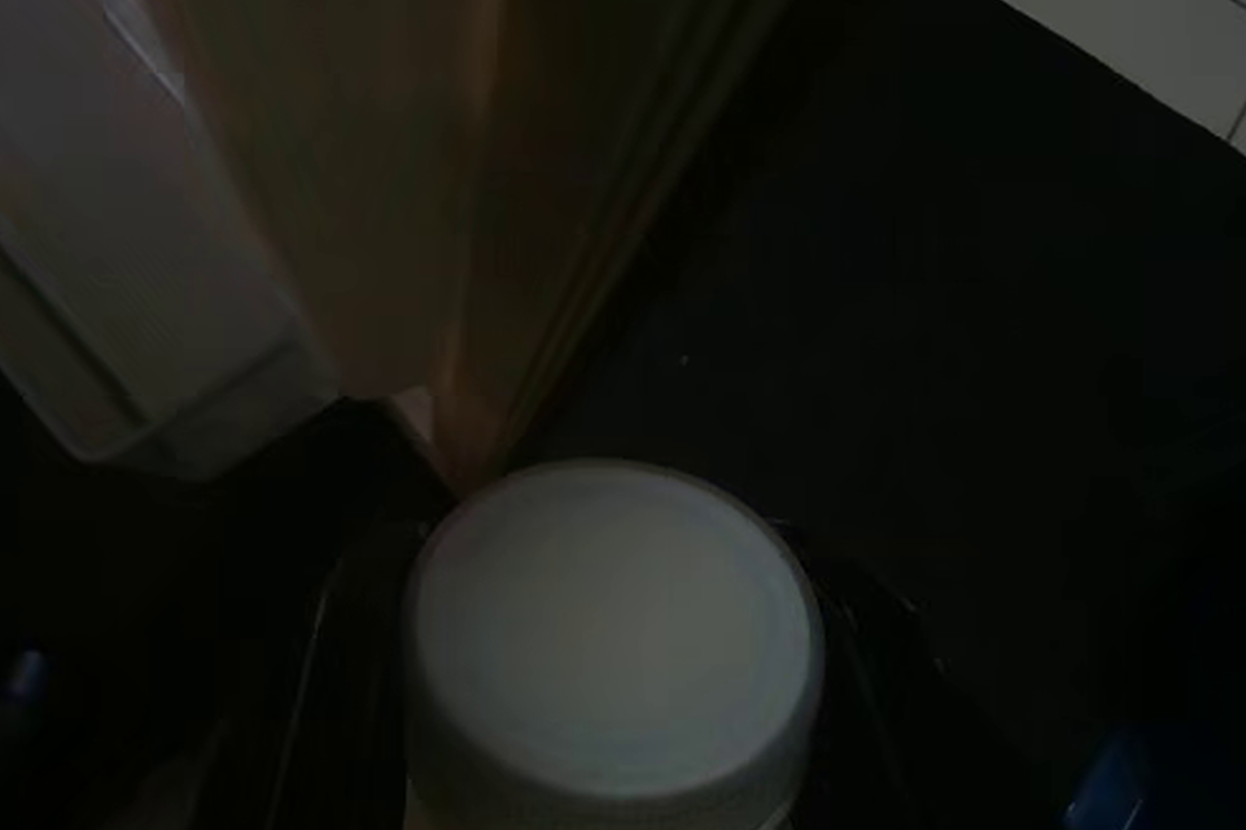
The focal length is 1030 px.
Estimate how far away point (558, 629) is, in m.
0.079
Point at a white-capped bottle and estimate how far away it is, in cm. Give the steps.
Location: (614, 664)
Edge pixels: (409, 695), (820, 695)
Size in the image = 820 - 409 = 411 px
Physical size ~ 3.1 cm
Depth = focal length * physical size / size in the image = 1030 * 3.1 / 411 = 7.8 cm
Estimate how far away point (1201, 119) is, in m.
0.758
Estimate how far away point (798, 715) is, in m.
0.075
